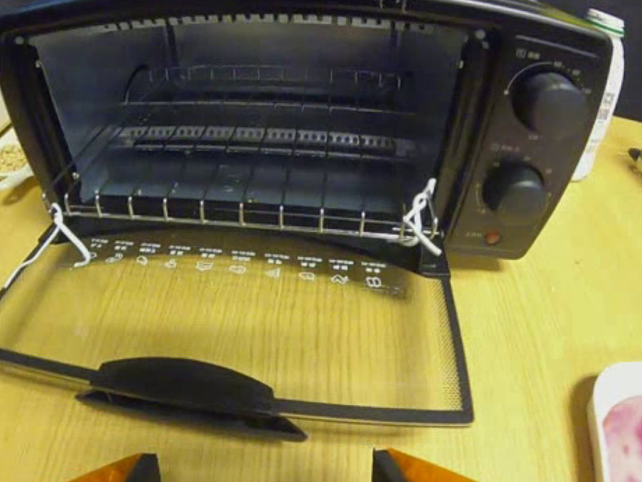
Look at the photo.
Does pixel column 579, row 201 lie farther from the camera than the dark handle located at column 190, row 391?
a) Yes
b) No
a
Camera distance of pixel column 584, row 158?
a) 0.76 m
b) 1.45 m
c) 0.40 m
c
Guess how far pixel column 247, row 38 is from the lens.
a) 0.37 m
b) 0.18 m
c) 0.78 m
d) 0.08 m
a
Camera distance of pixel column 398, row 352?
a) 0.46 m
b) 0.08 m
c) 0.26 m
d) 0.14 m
c
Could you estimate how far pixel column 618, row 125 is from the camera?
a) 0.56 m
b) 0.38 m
a
